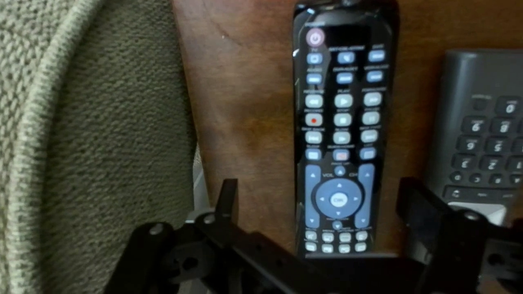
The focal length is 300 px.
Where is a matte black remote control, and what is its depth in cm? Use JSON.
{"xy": [345, 30], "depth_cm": 13.6}
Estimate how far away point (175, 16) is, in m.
0.166
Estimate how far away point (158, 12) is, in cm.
16.8
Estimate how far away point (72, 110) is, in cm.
11.4
